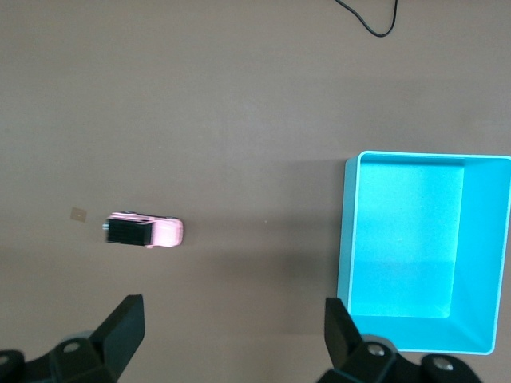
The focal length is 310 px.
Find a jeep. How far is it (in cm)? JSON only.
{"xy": [148, 232], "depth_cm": 50.7}
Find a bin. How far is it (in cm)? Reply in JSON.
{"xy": [348, 240], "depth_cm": 50.9}
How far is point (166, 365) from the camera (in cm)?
60.2
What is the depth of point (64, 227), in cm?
58.4
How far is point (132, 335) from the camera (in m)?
0.137
